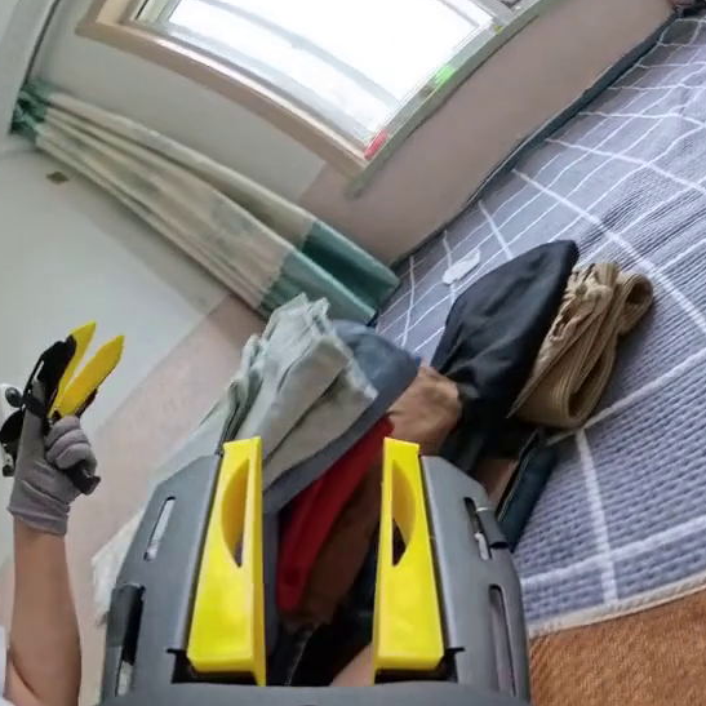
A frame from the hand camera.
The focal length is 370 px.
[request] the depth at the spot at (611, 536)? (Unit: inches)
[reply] around 14.0 in
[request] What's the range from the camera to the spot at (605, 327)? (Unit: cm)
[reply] around 51.7 cm
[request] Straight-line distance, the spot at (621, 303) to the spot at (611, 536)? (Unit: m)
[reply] around 0.366 m
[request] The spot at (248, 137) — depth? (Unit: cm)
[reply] around 205.7 cm
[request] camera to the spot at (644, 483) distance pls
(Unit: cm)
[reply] around 36.6 cm
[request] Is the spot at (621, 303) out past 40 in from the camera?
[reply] no
